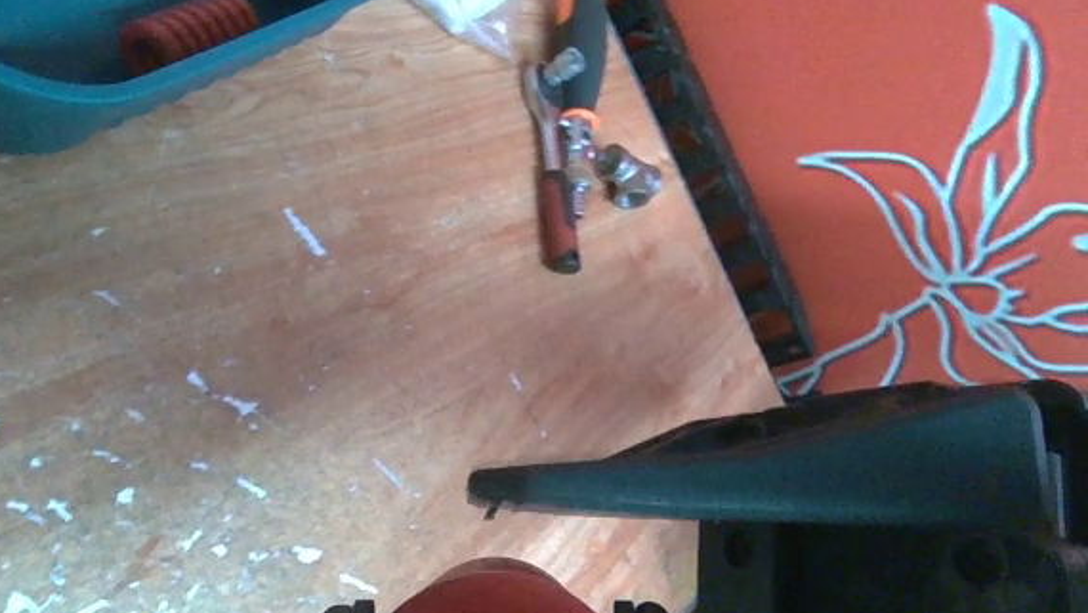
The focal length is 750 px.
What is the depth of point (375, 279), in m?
0.365
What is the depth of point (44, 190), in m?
0.267
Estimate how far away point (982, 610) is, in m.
0.106
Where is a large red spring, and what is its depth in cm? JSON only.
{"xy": [199, 23], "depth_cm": 29.4}
